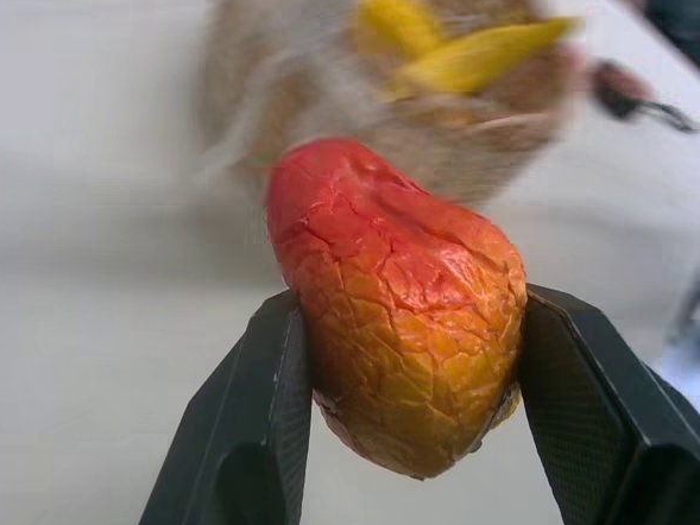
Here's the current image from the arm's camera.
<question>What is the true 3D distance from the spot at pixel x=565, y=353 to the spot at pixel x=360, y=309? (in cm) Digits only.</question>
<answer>3.2</answer>
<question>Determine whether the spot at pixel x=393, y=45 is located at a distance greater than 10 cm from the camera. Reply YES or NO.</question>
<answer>YES</answer>
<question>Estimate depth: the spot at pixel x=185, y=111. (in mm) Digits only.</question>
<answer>268</answer>
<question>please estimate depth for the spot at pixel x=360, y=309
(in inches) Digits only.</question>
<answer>2.9</answer>
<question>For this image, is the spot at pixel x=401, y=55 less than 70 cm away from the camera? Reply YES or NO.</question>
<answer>YES</answer>
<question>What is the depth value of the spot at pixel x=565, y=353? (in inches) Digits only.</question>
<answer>2.8</answer>
